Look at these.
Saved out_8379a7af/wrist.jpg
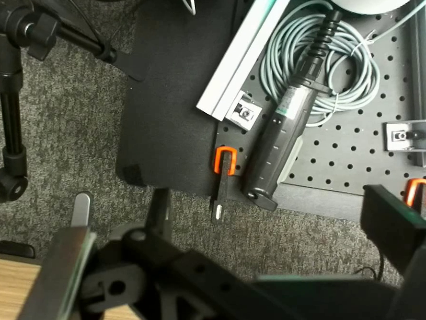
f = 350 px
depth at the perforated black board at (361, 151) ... 19.3 inches
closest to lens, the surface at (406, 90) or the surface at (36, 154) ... the surface at (406, 90)
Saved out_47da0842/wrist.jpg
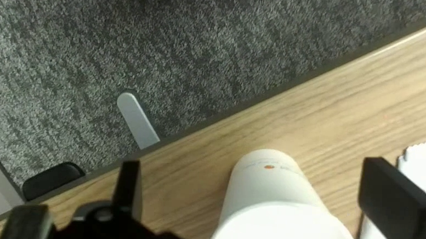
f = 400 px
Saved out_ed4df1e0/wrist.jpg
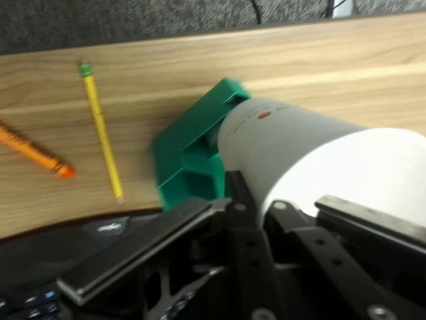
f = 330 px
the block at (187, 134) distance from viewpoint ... 12.7 inches
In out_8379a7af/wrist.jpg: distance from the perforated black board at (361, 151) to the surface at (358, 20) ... 6.8 inches
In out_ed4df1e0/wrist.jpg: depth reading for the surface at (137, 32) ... 40.1 inches
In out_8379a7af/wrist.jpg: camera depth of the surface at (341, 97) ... 18.6 inches
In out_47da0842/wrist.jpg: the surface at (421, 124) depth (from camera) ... 13.0 inches
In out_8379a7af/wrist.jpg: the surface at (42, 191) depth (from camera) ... 53.2 inches
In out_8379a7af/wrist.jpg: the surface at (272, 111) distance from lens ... 19.2 inches
